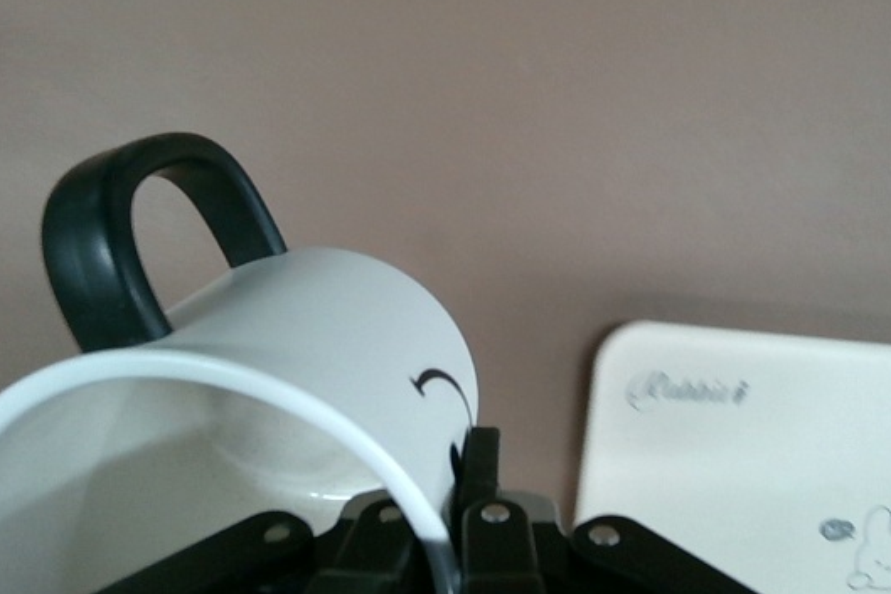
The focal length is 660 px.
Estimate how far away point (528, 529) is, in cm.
11.4
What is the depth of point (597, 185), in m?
0.443
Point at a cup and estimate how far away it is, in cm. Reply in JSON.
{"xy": [310, 384], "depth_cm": 10.3}
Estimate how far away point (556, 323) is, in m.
0.441
